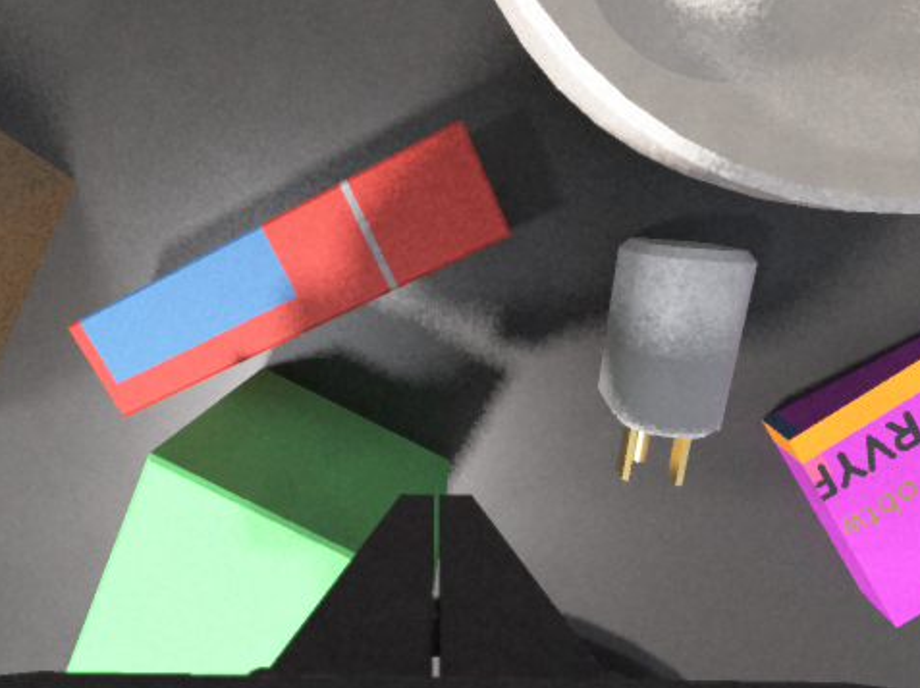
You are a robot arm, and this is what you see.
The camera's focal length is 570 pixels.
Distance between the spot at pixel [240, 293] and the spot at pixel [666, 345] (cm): 9 cm
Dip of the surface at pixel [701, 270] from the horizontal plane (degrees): 3°
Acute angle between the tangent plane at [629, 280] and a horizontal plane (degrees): 88°
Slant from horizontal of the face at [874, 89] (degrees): 57°
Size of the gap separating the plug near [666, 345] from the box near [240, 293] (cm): 3 cm
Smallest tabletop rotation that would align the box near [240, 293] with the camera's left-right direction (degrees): 25°
